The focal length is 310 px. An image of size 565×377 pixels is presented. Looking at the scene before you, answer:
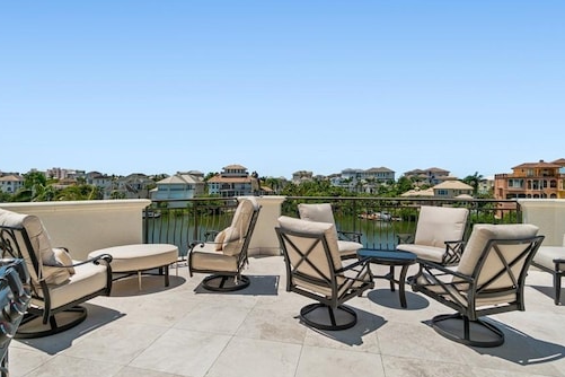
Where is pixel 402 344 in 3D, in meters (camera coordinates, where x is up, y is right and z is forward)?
(-1.38, 1.05, 2.79)

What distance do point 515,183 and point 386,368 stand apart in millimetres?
46085

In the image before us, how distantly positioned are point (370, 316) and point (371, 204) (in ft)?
10.4

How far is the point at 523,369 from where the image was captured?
2454 millimetres

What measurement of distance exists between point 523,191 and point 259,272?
146ft

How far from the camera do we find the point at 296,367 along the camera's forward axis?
94.3 inches

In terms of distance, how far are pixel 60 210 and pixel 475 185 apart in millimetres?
53557

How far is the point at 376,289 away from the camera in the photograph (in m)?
4.37

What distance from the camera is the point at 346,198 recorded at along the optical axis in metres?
6.07

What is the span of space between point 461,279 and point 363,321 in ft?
3.43

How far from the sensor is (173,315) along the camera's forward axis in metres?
3.31

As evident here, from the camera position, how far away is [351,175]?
78117 millimetres

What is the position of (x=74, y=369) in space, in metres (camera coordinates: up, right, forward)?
(-1.37, -1.58, 2.31)

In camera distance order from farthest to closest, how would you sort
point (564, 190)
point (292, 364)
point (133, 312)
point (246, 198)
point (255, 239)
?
point (564, 190)
point (255, 239)
point (246, 198)
point (133, 312)
point (292, 364)

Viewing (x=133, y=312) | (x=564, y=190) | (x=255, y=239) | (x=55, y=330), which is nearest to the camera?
(x=55, y=330)

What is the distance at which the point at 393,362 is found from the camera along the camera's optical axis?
8.16ft

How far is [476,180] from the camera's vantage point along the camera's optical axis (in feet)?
165

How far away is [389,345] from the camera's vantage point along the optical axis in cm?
276

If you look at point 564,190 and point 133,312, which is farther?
point 564,190

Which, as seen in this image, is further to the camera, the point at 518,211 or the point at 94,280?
the point at 518,211

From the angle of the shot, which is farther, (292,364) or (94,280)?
(94,280)

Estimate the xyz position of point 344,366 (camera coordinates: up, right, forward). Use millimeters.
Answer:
(-1375, 475, 2424)

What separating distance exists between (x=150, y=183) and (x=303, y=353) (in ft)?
156
